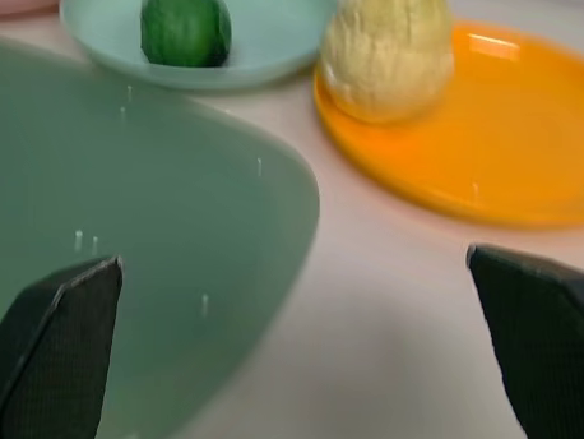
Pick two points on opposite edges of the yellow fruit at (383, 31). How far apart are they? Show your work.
Real span ~ 6.5 cm
Edge pixels: (323, 44), (450, 18)
Span in the image = sqrt((450 - 323)**2 + (44 - 18)**2) = 130 px
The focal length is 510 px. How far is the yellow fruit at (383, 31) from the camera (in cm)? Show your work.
Distance from the camera = focal length * real span / span in the image = 510 * 6.5 / 130 = 25.5 cm
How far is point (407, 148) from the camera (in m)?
0.27
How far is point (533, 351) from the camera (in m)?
0.08
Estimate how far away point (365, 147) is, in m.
0.27
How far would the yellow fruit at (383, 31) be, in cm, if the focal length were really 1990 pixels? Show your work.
Distance from the camera = focal length * real span / span in the image = 1990 * 6.5 / 130 = 99.5 cm
